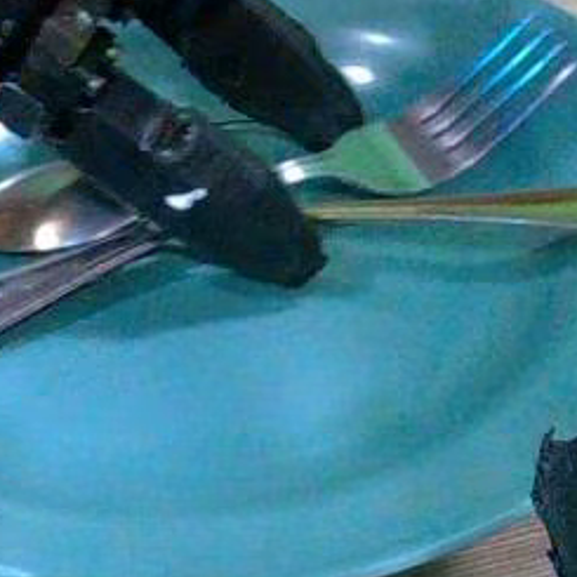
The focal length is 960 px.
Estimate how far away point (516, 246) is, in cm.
20.9
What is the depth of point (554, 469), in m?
0.097
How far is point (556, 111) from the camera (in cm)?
22.4
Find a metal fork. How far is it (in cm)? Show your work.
Pixel: (403, 154)
Edges: (345, 182), (568, 50)
Span in pixels = sqrt((568 - 345)^2 + (182 - 50)^2) = 259 px
Real span ≈ 6.3 cm
Depth = focal length * real span / span in pixels = 960 * 6.3 / 259 = 23.4 cm
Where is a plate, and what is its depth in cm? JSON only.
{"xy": [201, 436], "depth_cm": 19.2}
